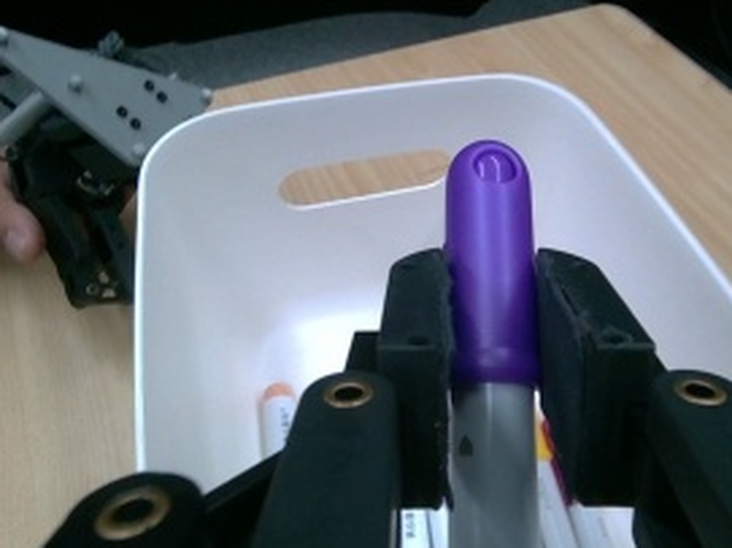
[request] What's the camera depth reading for the purple-capped marker at (487,257) in cm? Roughly is fine.
[reply] 9 cm
[request] What is the true 3D distance from the point at (236,114) to the point at (290,125) in cm? Roughly is fine.
[reply] 2 cm
[request] How far away from the viewer does the point at (417,422) sit in cm? Roughly is fine.
[reply] 7 cm
[request] Where along the depth axis is the point at (236,114), counting from the camera in cm? Roughly is fine.
[reply] 23 cm
[request] What's the range from the camera to the point at (74,379) in cm? Roughly is fine.
[reply] 33 cm
[request] What's the distance from my viewpoint to the point at (290,125) in cm? Roughly is fine.
[reply] 25 cm
